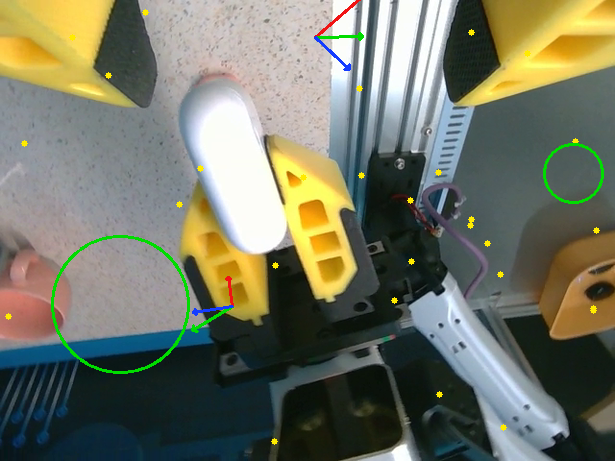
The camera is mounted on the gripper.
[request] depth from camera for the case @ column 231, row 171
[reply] 4.6 inches
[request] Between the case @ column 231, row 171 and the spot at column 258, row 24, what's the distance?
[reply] 11.4 inches
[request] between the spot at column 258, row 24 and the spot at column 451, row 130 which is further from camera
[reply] the spot at column 451, row 130
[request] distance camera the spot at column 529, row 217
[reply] 22.9 inches
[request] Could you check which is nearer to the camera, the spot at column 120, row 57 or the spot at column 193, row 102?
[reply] the spot at column 120, row 57
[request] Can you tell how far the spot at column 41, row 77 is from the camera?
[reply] 2.8 inches
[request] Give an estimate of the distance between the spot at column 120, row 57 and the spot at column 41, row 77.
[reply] 0.6 inches
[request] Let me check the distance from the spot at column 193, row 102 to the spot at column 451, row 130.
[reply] 16.2 inches
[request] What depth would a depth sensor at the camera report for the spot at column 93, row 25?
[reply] 2.7 inches
